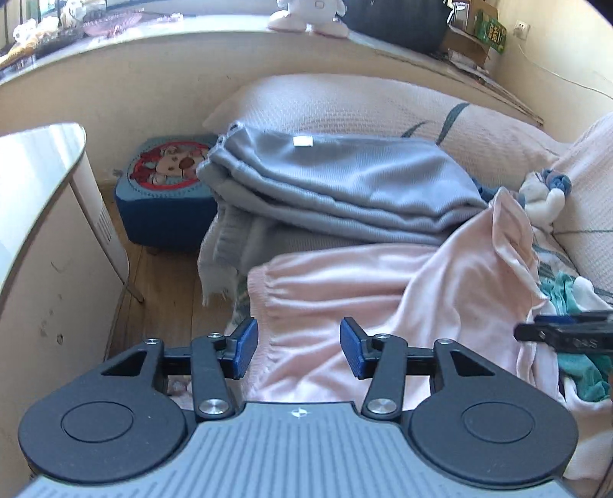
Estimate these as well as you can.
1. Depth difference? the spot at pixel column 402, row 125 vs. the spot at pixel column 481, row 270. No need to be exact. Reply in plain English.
Along the viewing axis, the spot at pixel column 402, row 125 lies beyond the spot at pixel column 481, row 270 by 6 in.
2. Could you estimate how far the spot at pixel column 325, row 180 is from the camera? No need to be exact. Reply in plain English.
Looking through the camera, the spot at pixel column 325, row 180 is about 11 in away.
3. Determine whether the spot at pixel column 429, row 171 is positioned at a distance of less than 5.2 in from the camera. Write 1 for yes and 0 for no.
0
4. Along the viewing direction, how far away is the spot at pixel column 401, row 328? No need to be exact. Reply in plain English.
The spot at pixel column 401, row 328 is at a depth of 8 in.
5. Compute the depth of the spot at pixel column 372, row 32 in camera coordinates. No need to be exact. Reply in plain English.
The distance from the camera to the spot at pixel column 372, row 32 is 27 in.
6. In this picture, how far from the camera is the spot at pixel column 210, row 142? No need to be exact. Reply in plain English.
The spot at pixel column 210, row 142 is at a depth of 26 in.
